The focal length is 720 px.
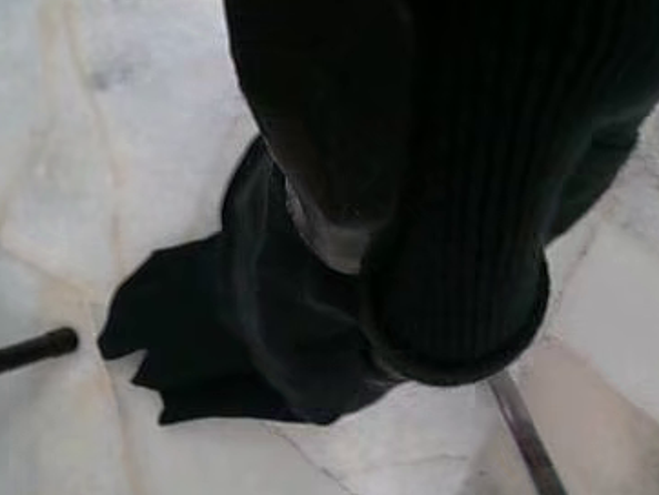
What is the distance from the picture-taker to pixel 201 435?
60.9 centimetres

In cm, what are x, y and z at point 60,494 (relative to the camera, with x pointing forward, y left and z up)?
(61.0, 22.9, -21.0)

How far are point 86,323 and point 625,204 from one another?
46.1cm

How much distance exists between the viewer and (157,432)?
0.61 metres

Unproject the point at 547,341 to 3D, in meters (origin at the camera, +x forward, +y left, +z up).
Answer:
(0.605, -0.184, -0.079)

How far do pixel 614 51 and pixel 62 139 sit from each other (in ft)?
1.94

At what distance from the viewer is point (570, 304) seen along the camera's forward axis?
1.997ft

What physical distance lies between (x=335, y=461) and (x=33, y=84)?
0.40 metres

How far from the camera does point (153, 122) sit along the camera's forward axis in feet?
2.00

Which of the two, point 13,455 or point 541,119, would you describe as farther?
point 13,455

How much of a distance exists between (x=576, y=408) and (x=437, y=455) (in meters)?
0.13

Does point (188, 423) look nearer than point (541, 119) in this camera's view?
No

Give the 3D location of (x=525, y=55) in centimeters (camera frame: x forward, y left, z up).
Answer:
(7.8, -2.1, 2.0)

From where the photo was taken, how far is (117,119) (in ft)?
2.00

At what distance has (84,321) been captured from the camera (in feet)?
1.99

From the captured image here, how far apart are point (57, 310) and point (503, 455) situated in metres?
0.39

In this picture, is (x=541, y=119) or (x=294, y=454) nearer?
(x=541, y=119)

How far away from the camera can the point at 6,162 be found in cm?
61.0

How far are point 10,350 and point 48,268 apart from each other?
0.07 meters

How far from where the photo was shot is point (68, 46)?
61.4 centimetres

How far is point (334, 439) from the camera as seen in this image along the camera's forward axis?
0.61m
